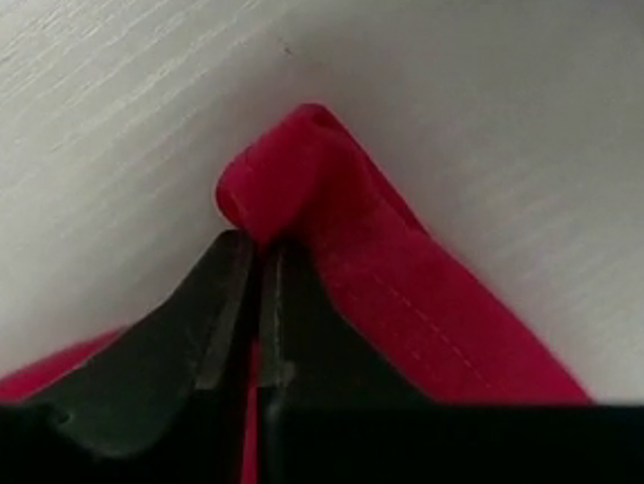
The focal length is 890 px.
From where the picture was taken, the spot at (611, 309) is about 16.3 centimeters away.
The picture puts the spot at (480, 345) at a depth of 16.1 centimeters.
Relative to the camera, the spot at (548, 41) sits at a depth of 14.2 centimeters.
